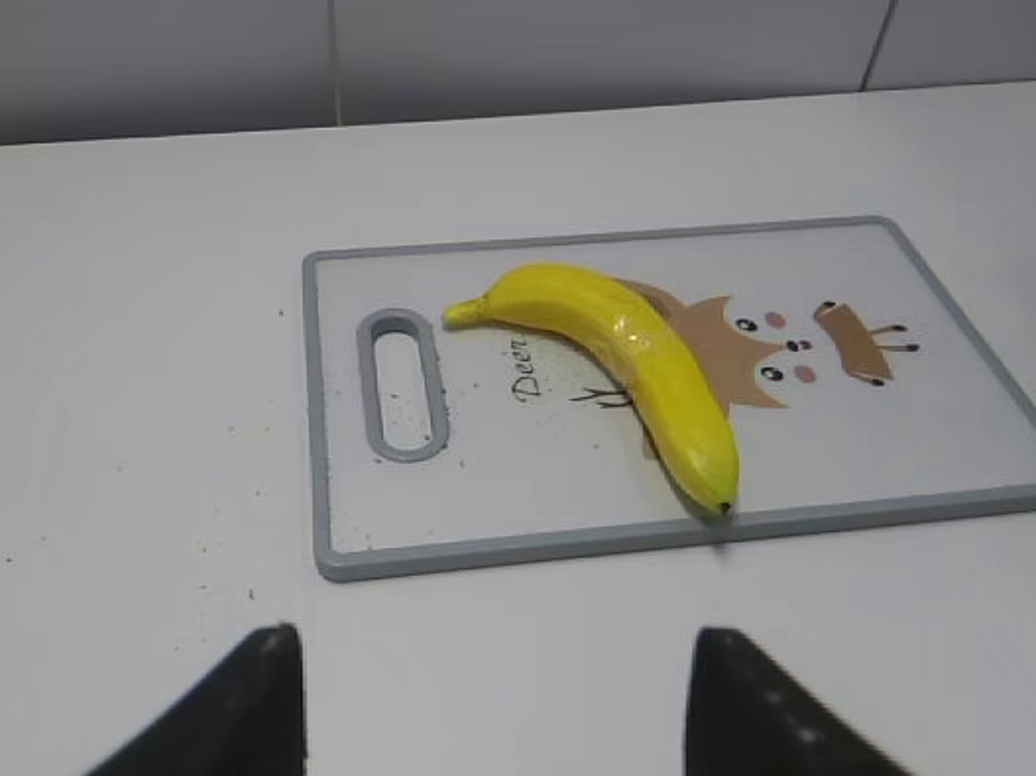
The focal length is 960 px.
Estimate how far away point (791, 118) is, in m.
0.679
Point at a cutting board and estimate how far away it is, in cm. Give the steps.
Pixel: (480, 446)
Edge pixels: (308, 418), (1000, 364)
Apparent size = sqrt((1000 - 308)^2 + (418 - 364)^2) = 694 px
Real size ≈ 35.4 cm
Depth = focal length * real size / apparent size = 960 * 35.4 / 694 = 49.0 cm
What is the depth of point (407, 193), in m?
0.600
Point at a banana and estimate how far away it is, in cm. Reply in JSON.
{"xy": [576, 303], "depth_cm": 48.1}
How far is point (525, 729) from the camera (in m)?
0.363
